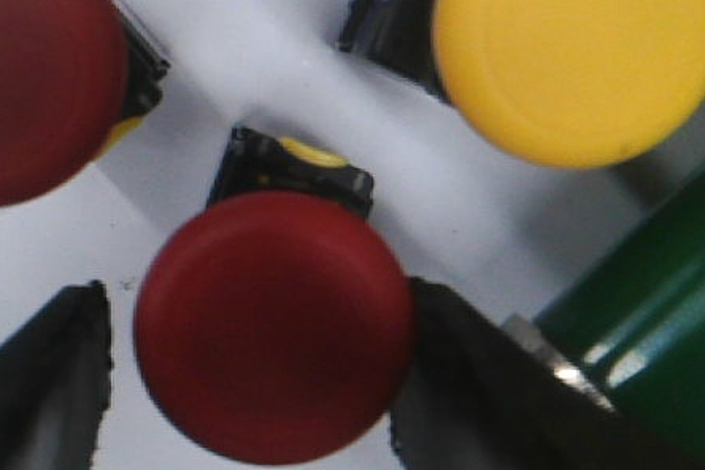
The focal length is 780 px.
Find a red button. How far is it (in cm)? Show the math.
Pixel: (272, 326)
Endpoints: (134, 328), (410, 328)
Apparent size = 410 − 134 = 276 px
Actual size ≈ 3.8 cm
Depth = focal length × actual size ÷ apparent size = 780 × 3.8 ÷ 276 = 10.7 cm
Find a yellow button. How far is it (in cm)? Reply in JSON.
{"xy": [580, 15], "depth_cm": 10.0}
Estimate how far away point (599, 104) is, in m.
0.102
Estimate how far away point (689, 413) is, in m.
0.116
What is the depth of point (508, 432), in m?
0.080
